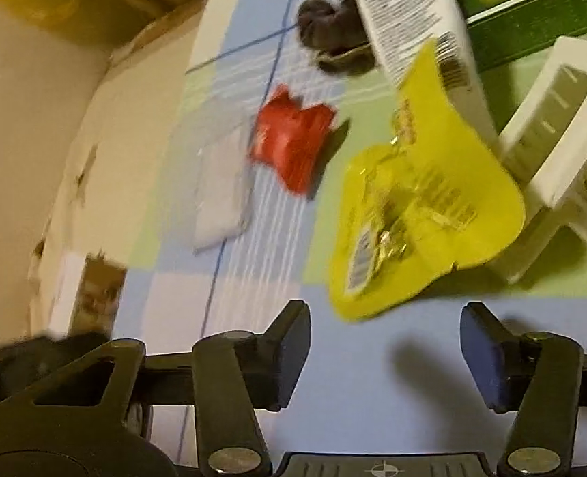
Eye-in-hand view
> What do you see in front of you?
I see my two dark gripper fingers above a bluish surface with a shiny yellow packet, a small red wrapped item, a clear and white item, and some white boxes.
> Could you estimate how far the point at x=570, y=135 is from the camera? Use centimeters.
From the viewpoint of this photo, the point at x=570, y=135 is 14.3 cm away.
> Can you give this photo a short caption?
A gripper reaches over a surface scattered with small packets and boxes.
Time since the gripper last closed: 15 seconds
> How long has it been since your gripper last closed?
My gripper last closed 15 seconds ago.
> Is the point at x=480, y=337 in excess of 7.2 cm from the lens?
yep
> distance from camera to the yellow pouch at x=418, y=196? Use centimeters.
The camera is separated from the yellow pouch at x=418, y=196 by 16.7 cm.
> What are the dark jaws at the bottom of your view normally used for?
Gripping and picking up objects
